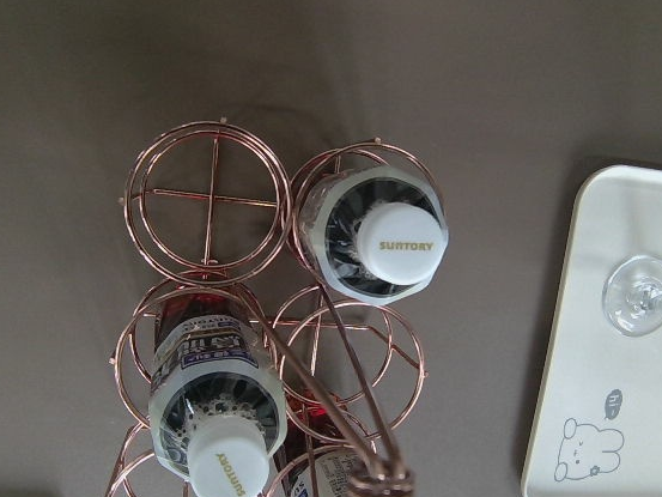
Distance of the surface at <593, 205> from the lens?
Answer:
About 45.6 centimeters.
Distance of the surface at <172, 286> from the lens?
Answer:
About 40.2 centimeters.
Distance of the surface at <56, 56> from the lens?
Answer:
About 36.6 centimeters.
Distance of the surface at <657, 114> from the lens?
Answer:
About 45.7 centimeters.
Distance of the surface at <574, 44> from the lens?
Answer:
About 43.5 centimeters.
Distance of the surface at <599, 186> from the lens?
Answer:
About 45.5 centimeters.
